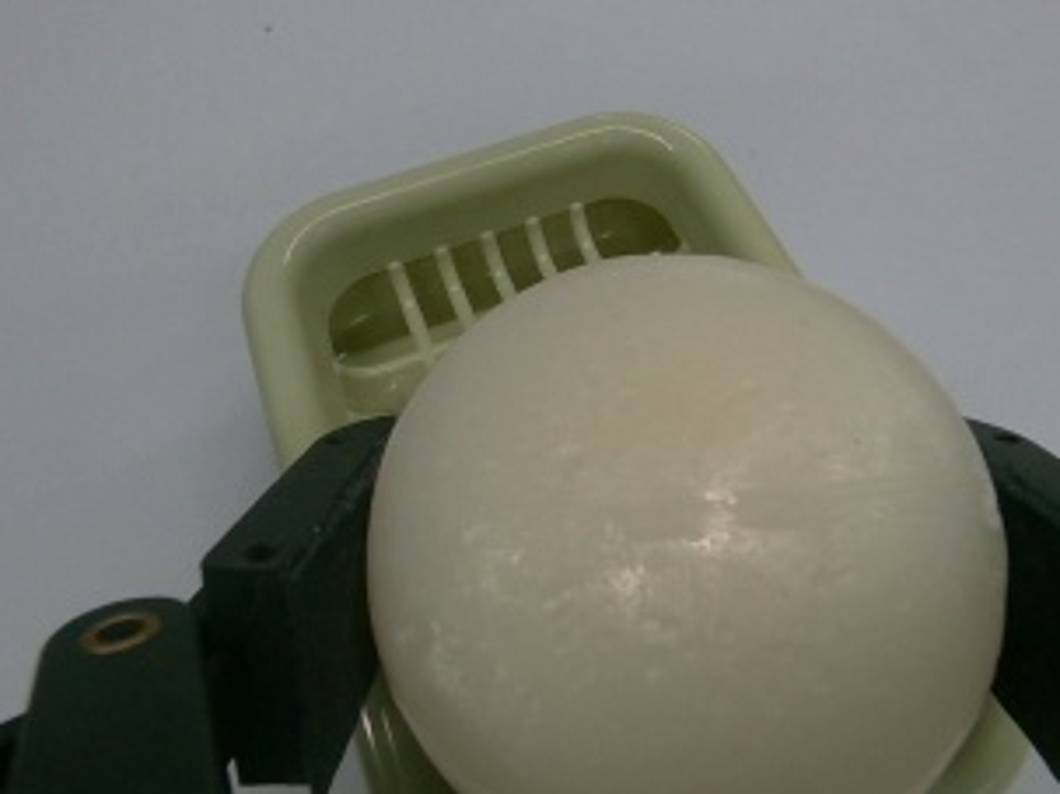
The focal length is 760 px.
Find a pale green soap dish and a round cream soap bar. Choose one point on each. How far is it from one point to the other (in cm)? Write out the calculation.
Pale green soap dish: pixel (411, 253), depth ≈ 13.5 cm
Round cream soap bar: pixel (690, 550), depth ≈ 6.4 cm
Offset across the image ≈ 5.7 cm
Depth offset = 13.5 − 6.4 = 7.1 cm
Total distance = √(offset across the image² + depth offset²) = √(5.7² + 7.1²) = 9.1 cm
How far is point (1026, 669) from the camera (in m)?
0.077
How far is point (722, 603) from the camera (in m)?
0.063
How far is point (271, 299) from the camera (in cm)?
12.0
